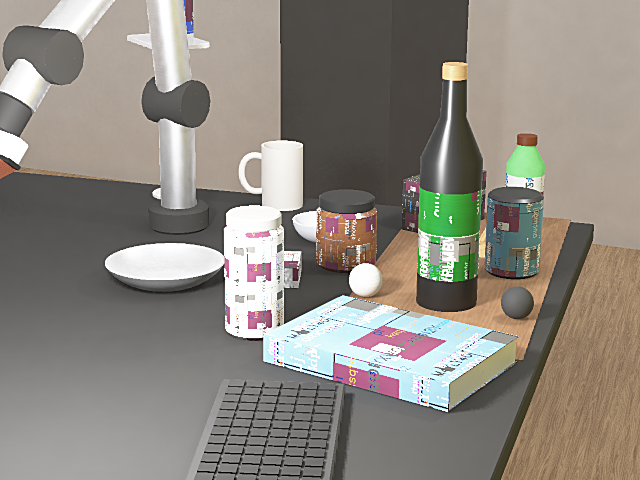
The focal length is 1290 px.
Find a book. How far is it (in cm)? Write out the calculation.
Pixel: (392, 351)
Endpoints: (280, 326), (495, 376)
Apparent size = √((495 − 280)² + (376 − 326)²) = 221 px
Physical size ≈ 24.6 cm
Depth = focal length × physical size ÷ apparent size = 1290 × 24.6 ÷ 221 = 143.6 cm
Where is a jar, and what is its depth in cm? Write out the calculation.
Pixel: (253, 271)
Endpoints: (254, 206), (254, 340)
Apparent size = 340 − 206 = 134 px
Physical size ≈ 15.5 cm
Depth = focal length × physical size ÷ apparent size = 1290 × 15.5 ÷ 134 = 149.2 cm
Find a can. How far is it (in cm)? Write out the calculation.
Pixel: (513, 232)
Endpoints: (511, 278), (516, 187)
Apparent size = √((516 − 511)² + (278 − 187)²) = 91 px
Physical size ≈ 12.2 cm
Depth = focal length × physical size ÷ apparent size = 1290 × 12.2 ÷ 91 = 172.9 cm
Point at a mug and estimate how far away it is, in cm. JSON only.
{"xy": [278, 174], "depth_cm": 201.6}
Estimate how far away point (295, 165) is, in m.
2.019
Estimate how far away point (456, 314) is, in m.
1.587
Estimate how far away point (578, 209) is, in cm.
444.6
